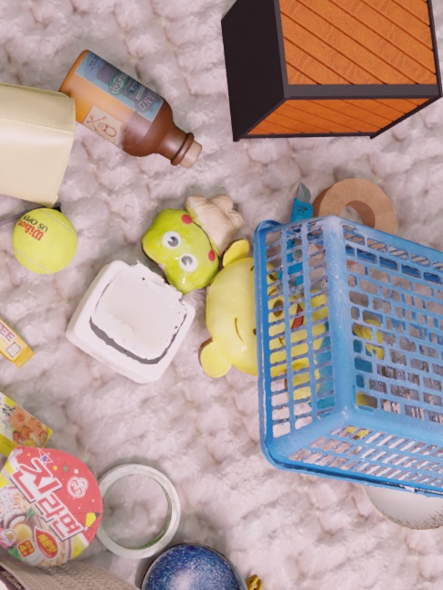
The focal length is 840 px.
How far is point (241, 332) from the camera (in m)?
0.835
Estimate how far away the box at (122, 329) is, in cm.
83.7
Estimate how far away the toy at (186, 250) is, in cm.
88.7
